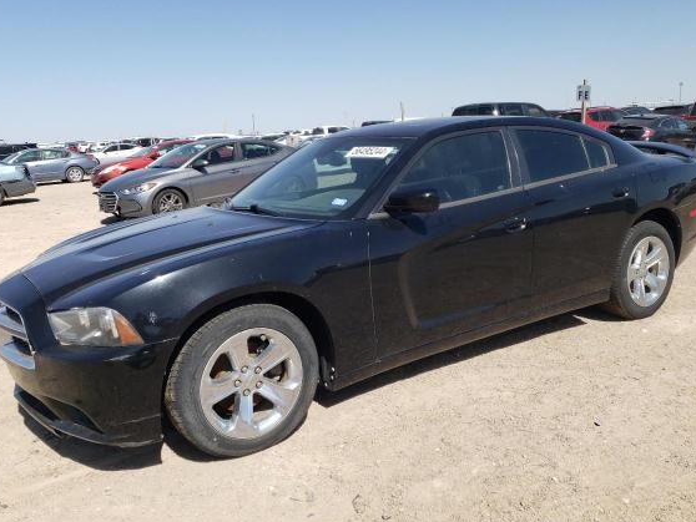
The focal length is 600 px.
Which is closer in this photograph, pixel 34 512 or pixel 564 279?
pixel 34 512

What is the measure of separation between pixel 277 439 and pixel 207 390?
0.48 meters

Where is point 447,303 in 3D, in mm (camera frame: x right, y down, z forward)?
(569, 244, 3434)

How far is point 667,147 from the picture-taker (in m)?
5.44

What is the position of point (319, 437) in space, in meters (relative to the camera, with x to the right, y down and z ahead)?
(-0.15, 0.92, 3.09)

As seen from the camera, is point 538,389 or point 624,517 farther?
point 538,389

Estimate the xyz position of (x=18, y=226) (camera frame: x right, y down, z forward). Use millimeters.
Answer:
(-6519, -690, 11736)

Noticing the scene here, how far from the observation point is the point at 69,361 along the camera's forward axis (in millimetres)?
2563

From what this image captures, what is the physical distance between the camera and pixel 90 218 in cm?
1233

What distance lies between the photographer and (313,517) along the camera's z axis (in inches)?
97.7

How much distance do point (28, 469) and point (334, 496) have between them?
5.15 feet

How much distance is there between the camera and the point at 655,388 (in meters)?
3.48

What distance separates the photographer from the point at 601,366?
379cm

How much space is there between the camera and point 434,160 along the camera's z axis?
11.7ft

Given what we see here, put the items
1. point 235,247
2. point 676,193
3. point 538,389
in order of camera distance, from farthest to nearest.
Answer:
point 676,193 → point 538,389 → point 235,247

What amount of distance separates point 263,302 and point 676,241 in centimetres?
350

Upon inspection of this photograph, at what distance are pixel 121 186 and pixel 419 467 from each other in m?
9.50

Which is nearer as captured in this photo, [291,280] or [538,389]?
[291,280]

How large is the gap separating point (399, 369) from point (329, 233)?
1.22m

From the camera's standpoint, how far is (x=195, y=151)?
1165 cm

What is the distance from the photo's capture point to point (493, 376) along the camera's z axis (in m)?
3.69

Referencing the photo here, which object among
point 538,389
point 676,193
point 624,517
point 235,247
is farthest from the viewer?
point 676,193

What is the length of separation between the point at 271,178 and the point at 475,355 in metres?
1.84
